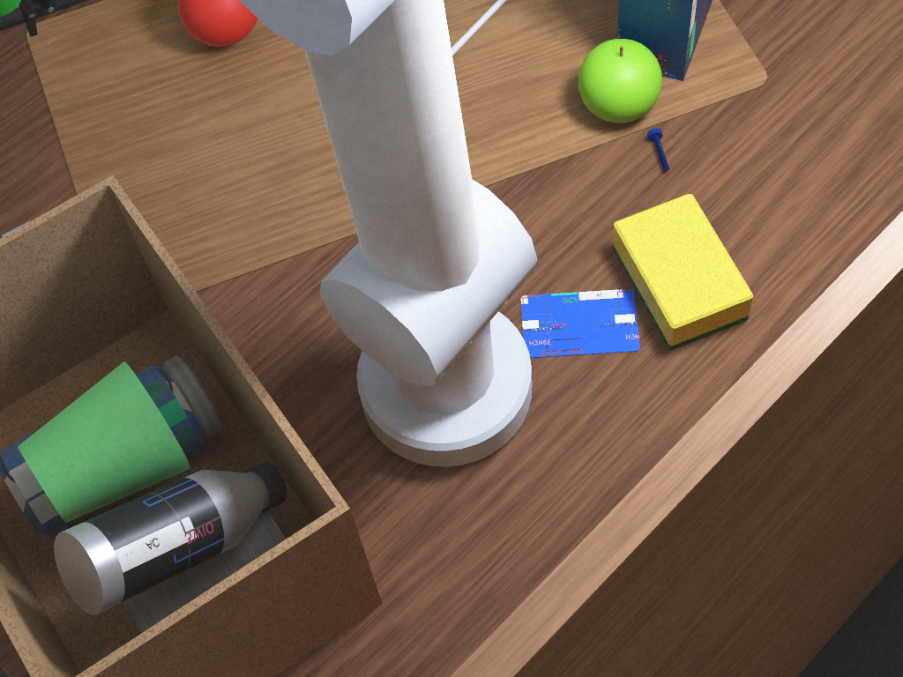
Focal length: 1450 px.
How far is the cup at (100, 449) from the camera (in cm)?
88.7
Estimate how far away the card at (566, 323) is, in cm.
109.1
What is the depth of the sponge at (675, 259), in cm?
109.3
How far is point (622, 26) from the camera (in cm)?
116.3
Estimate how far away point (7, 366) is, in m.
1.052
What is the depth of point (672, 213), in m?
1.092
